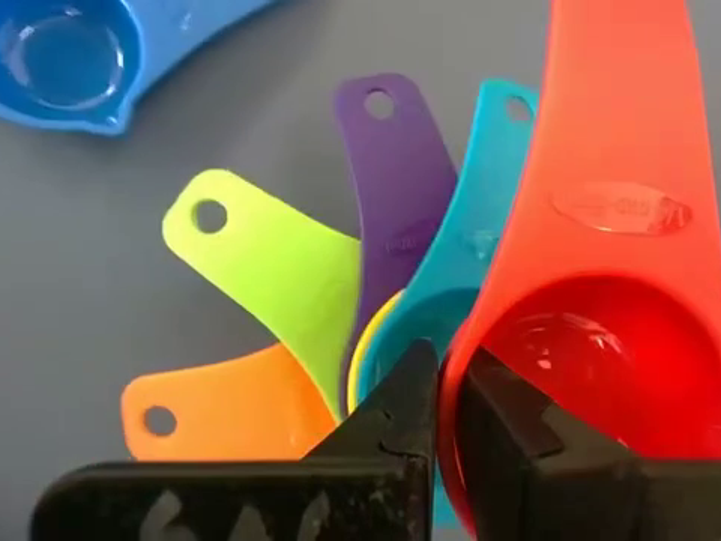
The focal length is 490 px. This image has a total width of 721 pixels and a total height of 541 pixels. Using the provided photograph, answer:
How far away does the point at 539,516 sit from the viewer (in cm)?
5.2

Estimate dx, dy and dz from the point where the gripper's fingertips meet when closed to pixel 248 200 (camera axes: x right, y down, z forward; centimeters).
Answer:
(-5.1, -4.0, 3.7)

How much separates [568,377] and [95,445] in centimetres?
17.0

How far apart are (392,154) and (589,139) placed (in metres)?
0.06

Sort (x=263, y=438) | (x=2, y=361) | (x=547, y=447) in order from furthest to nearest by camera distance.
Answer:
(x=2, y=361) → (x=263, y=438) → (x=547, y=447)

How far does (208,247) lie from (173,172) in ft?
0.19

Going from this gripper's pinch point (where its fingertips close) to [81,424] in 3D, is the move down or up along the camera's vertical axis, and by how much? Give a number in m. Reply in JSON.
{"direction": "down", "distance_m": 0.036}

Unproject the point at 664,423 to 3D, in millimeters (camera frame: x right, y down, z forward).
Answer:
(67, 34, 101)

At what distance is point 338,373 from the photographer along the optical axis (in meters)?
0.14

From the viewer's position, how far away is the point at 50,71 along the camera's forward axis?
0.545 ft

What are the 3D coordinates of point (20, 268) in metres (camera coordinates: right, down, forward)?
(-0.117, -0.001, 0.177)

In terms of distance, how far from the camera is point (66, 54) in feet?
0.55

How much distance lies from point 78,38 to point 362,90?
9.9cm

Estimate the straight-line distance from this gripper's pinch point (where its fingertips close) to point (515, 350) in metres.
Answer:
0.02

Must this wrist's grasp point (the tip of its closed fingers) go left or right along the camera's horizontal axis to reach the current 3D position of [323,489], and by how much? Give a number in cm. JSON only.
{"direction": "left", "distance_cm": 2.2}

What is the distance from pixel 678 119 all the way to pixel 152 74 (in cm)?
15.4

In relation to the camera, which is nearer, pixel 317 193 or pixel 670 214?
pixel 670 214

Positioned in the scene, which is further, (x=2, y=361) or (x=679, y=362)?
(x=2, y=361)

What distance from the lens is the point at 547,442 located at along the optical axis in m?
0.06

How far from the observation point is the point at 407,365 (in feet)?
0.29

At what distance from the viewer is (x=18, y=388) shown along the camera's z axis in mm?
179

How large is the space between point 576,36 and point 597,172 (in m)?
0.03

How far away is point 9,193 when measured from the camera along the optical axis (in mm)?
175

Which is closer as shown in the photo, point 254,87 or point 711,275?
point 711,275

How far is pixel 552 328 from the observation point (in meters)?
0.11

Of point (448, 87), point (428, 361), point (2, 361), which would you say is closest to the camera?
point (428, 361)

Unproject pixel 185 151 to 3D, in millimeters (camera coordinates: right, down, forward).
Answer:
(-65, -45, 187)
